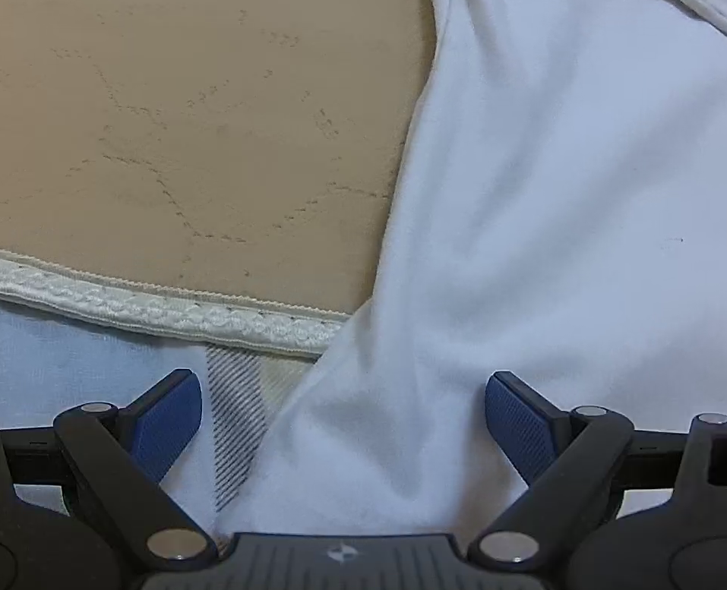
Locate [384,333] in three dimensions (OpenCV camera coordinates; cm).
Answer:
(0.6, 1.2, 16.9)

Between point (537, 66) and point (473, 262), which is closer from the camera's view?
point (473, 262)

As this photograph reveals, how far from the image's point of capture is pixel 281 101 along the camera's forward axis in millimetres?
205

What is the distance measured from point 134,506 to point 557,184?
0.621 feet

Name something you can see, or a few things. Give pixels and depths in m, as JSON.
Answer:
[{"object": "tan mat", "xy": [98, 26], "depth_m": 0.203}, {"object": "white T-shirt", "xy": [630, 208], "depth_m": 0.217}]

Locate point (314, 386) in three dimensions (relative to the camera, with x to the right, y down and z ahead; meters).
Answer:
(-0.014, 0.027, 0.164)

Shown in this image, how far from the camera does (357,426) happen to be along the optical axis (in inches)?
6.33

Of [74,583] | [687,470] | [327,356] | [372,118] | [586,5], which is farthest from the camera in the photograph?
[586,5]

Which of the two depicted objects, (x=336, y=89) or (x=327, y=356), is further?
(x=336, y=89)

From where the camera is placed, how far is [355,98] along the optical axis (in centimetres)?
21.3

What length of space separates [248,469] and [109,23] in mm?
187

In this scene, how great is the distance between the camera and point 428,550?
2.49 inches

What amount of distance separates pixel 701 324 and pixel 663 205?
56mm

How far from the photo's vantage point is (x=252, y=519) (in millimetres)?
145

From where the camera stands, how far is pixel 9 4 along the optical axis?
19.9 centimetres

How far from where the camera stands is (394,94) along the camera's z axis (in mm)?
219

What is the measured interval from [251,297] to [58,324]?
0.06m

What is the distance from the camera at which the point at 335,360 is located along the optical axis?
0.17 metres
